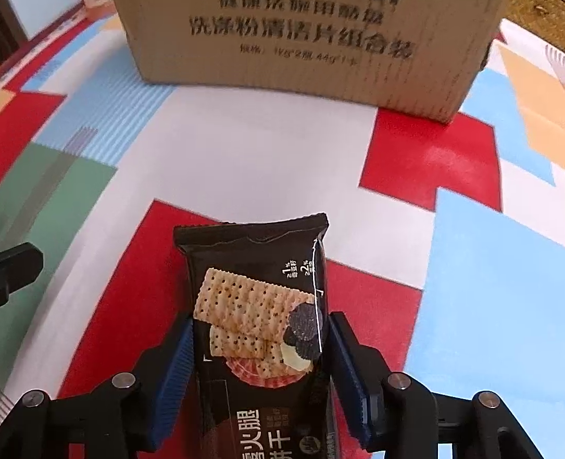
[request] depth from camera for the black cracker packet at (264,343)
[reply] 10.8 cm
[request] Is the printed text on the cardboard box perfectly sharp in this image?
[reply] No, the printed text on the box appears somewhat soft and blurred.
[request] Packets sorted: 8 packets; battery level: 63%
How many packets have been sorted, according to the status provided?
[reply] According to the status, 8 packets have been sorted.
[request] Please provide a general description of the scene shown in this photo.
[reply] A packet with crackers pictured on it lies on a surface covered in a multicoloured geometric pattern, with dark gripper parts on either side of it. Behind it stands a cardboard box printed with Chinese characters.
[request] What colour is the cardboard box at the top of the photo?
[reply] The cardboard box is brown.
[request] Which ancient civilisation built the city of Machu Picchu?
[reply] Machu Picchu was built by the Inca civilisation.
